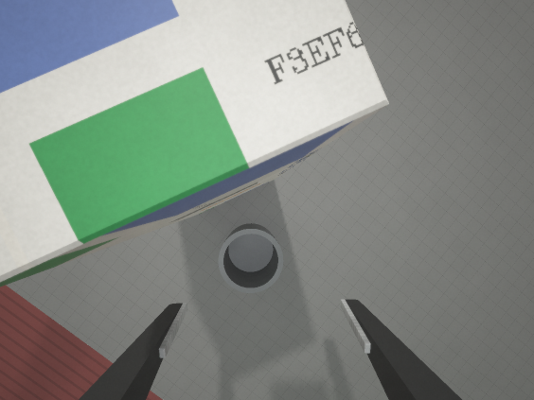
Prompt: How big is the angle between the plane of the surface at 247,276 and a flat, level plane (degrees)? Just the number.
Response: 88

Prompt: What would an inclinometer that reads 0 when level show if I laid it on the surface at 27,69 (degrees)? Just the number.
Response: 0

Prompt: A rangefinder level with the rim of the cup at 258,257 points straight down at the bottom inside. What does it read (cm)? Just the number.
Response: 3.9

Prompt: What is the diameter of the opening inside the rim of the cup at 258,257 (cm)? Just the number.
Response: 4.4

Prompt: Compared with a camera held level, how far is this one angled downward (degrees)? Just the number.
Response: 86

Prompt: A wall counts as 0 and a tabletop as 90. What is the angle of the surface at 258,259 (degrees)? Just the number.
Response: 90

